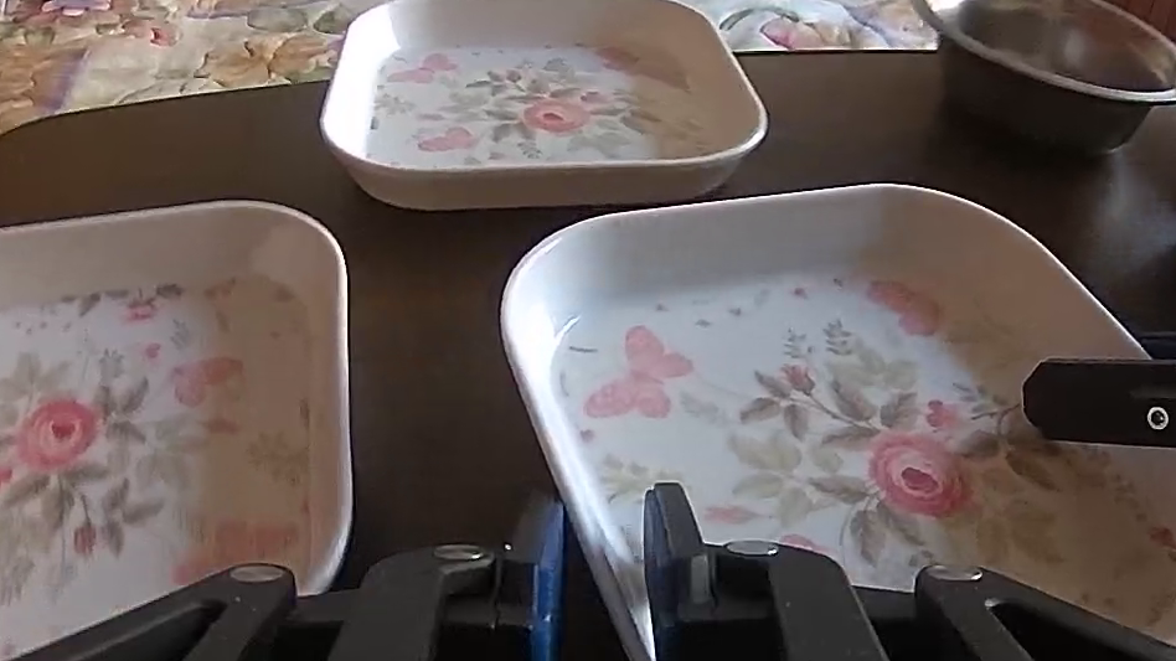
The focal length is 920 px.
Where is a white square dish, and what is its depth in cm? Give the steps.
Location: (546, 97)
Opposite edges: (325, 103), (755, 95)
Size in the image = sqrt((755 - 325)^2 + (103 - 95)^2) = 430 px
Physical size: about 14.8 cm
Depth = focal length * physical size / size in the image = 920 * 14.8 / 430 = 31.7 cm
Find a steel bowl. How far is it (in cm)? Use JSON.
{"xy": [1084, 58], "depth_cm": 36.4}
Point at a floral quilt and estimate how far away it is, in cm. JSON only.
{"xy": [106, 36], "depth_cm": 96.6}
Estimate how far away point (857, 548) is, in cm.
17.1
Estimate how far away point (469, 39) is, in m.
0.373
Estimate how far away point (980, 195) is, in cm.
30.9
